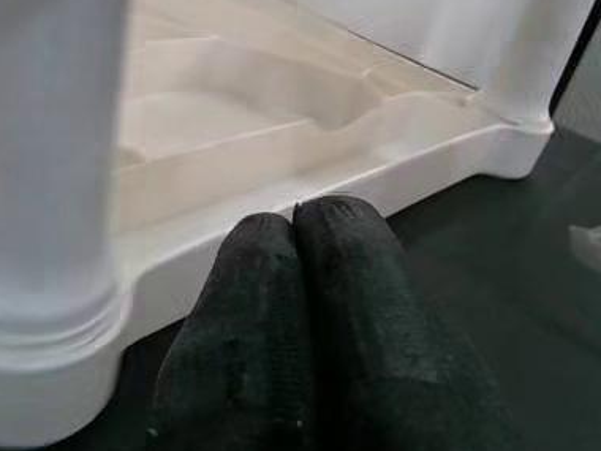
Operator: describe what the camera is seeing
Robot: Two dark gripper fingers point at the edge of a white plastic rack-like structure with round posts, standing on a dark surface.
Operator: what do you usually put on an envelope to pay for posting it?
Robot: A postage stamp
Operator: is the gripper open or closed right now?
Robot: Closed, fingertips together
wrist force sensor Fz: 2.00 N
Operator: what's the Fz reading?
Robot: 2.00 N
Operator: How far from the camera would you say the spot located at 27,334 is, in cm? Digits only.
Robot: 16
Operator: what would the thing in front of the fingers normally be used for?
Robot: Probably holding or storing things
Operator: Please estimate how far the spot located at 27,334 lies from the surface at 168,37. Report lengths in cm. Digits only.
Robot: 27
